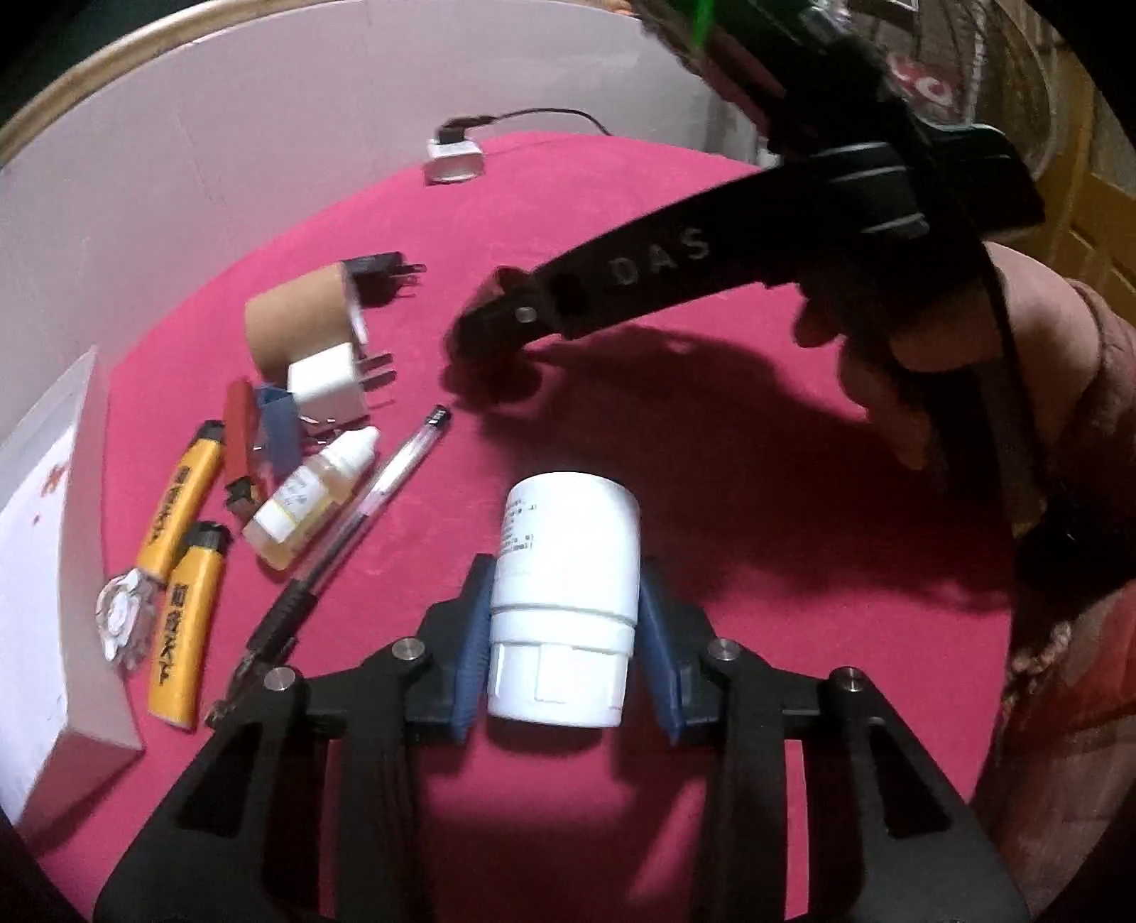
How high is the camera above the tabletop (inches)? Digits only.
4.9
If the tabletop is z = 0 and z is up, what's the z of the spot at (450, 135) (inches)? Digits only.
1.5
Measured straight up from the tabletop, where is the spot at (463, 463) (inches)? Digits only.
0.0
